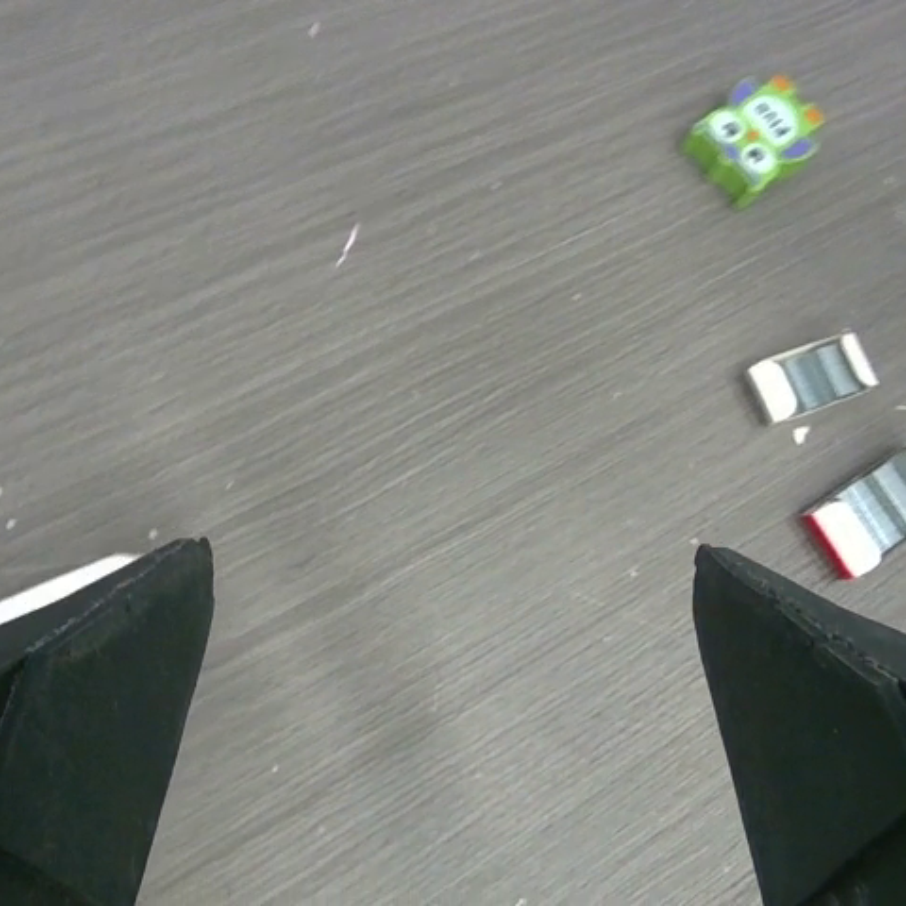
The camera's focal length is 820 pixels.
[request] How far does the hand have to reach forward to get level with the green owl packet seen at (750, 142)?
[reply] ~0.314 meters
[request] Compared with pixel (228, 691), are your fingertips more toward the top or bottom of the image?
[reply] top
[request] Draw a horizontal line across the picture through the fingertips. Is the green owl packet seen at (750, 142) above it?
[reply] yes
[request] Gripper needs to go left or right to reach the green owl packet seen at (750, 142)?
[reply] right
